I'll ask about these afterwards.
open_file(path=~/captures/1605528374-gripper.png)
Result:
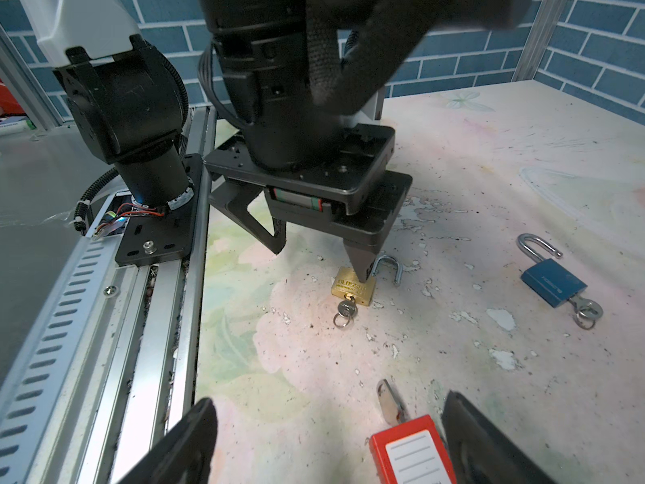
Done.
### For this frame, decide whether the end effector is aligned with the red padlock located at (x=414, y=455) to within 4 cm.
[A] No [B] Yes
[A] No

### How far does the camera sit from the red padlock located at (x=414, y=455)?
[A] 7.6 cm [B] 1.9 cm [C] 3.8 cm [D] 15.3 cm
[D] 15.3 cm

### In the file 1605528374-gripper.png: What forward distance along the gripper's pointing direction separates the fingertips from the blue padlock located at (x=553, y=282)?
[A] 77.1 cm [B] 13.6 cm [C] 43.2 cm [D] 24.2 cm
[B] 13.6 cm

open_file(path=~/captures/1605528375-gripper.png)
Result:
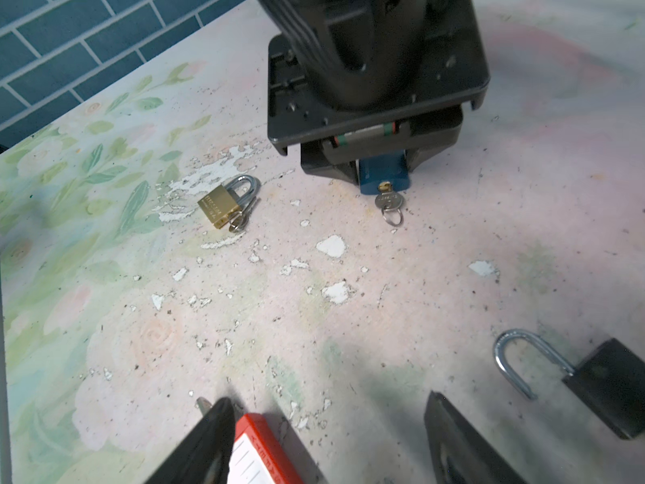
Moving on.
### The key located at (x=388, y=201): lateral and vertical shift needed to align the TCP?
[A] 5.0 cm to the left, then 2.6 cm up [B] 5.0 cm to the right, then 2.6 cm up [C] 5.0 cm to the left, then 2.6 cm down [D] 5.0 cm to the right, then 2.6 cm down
[B] 5.0 cm to the right, then 2.6 cm up

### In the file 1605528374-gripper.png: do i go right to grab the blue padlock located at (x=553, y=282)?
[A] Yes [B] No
[A] Yes

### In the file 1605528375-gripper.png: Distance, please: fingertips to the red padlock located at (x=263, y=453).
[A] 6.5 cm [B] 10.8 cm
[A] 6.5 cm

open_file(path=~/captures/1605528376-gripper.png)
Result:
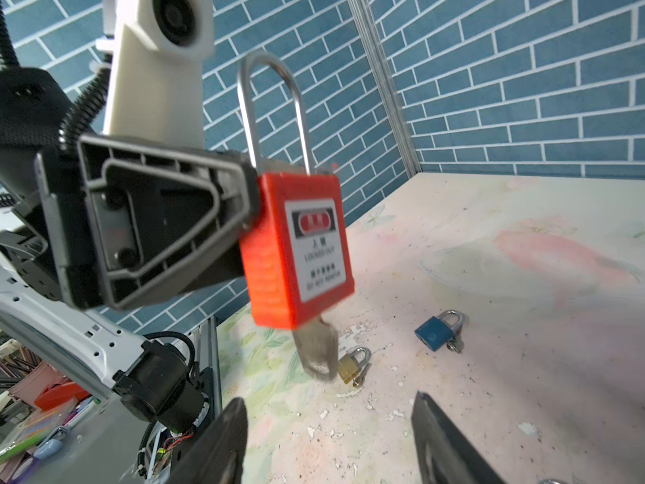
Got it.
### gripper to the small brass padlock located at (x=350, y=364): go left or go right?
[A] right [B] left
[A] right

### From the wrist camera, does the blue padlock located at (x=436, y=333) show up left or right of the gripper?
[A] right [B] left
[A] right

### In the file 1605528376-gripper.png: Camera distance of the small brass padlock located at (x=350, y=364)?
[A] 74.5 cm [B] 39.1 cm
[B] 39.1 cm

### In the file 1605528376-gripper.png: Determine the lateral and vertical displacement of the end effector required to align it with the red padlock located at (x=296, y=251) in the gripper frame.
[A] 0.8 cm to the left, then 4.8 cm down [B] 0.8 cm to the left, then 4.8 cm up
[B] 0.8 cm to the left, then 4.8 cm up

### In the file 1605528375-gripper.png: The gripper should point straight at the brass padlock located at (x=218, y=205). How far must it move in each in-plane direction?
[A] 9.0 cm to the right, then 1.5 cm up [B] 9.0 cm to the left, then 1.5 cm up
[B] 9.0 cm to the left, then 1.5 cm up

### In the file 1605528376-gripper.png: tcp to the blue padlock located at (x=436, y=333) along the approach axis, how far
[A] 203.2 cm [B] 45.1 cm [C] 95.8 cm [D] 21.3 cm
[D] 21.3 cm

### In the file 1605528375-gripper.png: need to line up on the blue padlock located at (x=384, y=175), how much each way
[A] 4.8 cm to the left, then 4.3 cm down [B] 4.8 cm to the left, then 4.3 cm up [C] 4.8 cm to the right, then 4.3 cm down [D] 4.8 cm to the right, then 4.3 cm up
[D] 4.8 cm to the right, then 4.3 cm up

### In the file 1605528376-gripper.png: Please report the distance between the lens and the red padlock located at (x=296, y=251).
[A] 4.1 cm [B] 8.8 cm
[B] 8.8 cm

